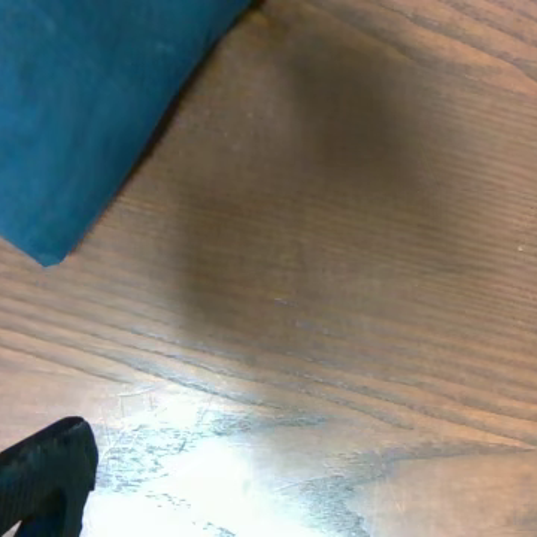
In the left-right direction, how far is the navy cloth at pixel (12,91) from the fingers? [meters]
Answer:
left 0.105
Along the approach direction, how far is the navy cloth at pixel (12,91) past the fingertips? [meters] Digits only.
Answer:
0.102
